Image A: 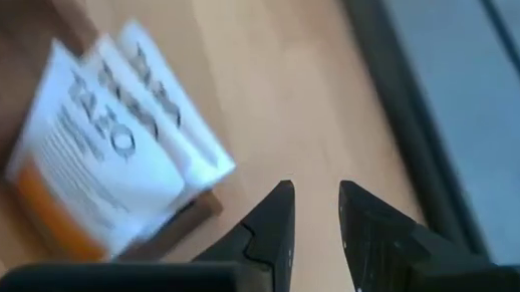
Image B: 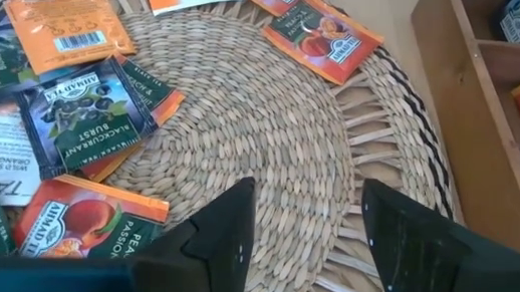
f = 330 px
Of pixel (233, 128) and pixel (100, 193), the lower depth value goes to pixel (100, 193).
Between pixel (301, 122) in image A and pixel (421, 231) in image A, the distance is 0.130 m.
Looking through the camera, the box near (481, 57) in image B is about 0.199 m away.
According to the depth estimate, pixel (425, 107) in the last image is 0.230 m from the camera.
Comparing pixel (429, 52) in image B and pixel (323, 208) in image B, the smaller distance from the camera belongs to pixel (323, 208) in image B.
